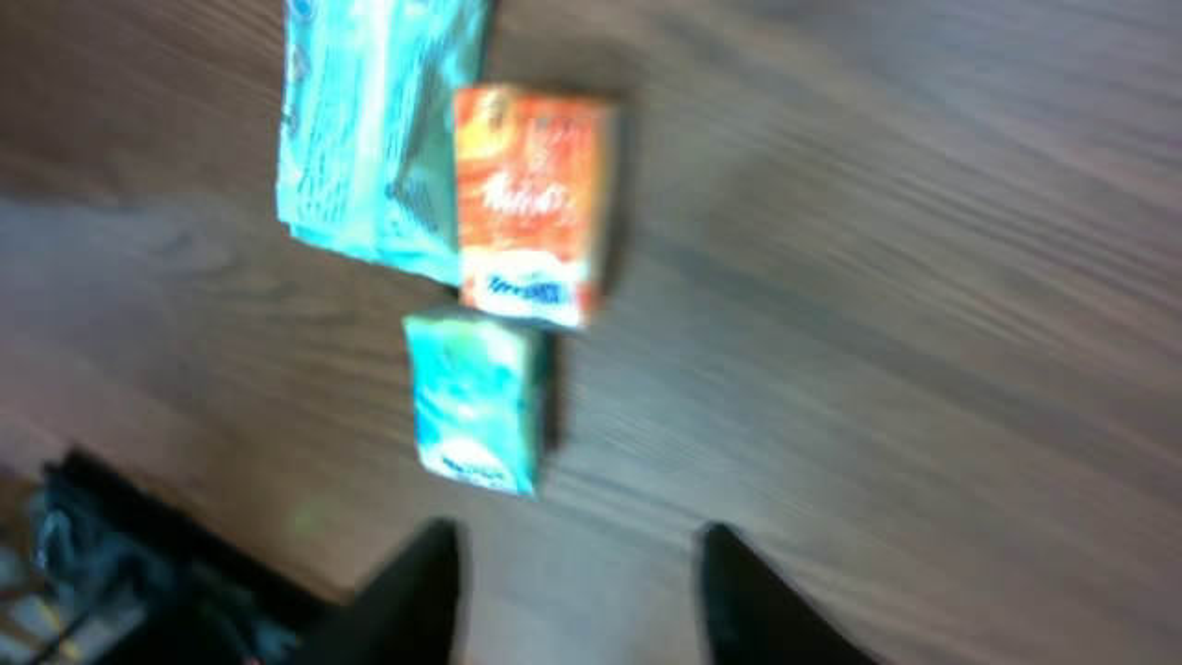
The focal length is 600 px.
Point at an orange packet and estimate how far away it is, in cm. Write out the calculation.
Pixel: (536, 137)
Opposite edges: (521, 317), (537, 92)
Apparent span = √((537 - 521)² + (317 - 92)²) = 226 px
Real span ≈ 7.2 cm
Depth = focal length · real span / apparent span = 600 · 7.2 / 226 = 19.1 cm
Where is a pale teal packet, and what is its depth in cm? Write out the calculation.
Pixel: (383, 54)
Opposite edges: (284, 120), (450, 140)
Apparent span = √((450 - 284)² + (140 - 120)²) = 167 px
Real span ≈ 5.8 cm
Depth = focal length · real span / apparent span = 600 · 5.8 / 167 = 20.8 cm
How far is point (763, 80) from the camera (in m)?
0.182
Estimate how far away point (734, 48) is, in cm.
18.2
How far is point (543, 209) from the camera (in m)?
0.191
